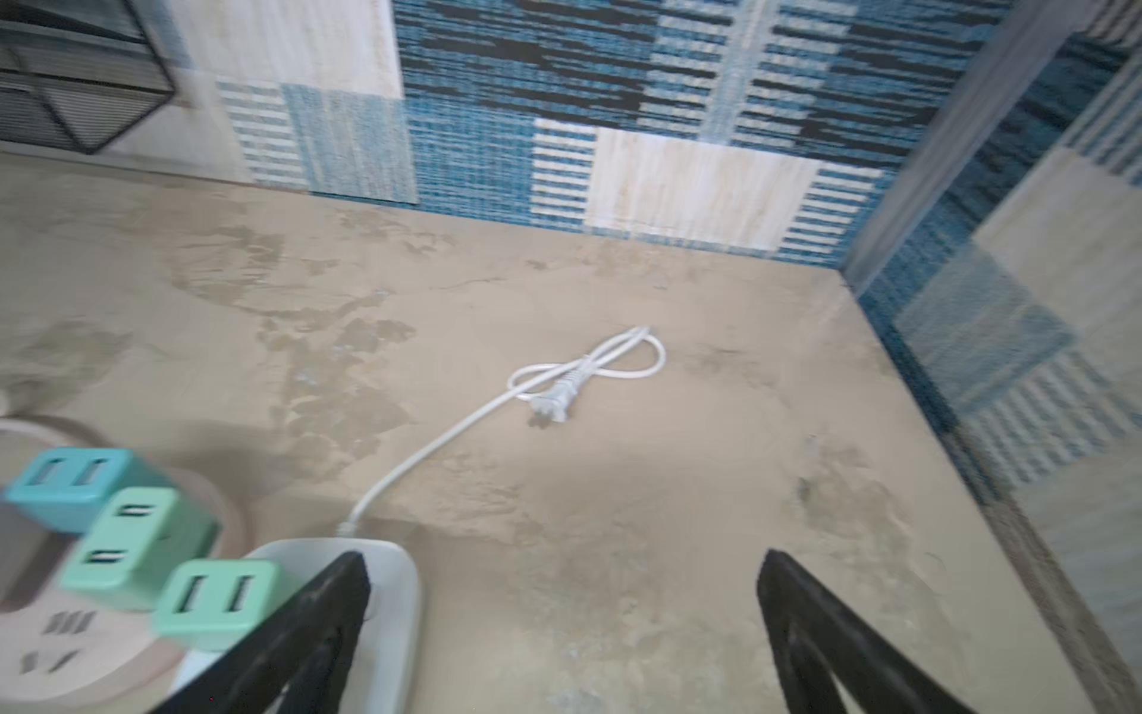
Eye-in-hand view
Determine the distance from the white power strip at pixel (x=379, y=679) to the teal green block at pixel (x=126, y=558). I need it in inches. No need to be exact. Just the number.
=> 5
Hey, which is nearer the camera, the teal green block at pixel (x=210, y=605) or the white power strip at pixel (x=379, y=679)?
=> teal green block
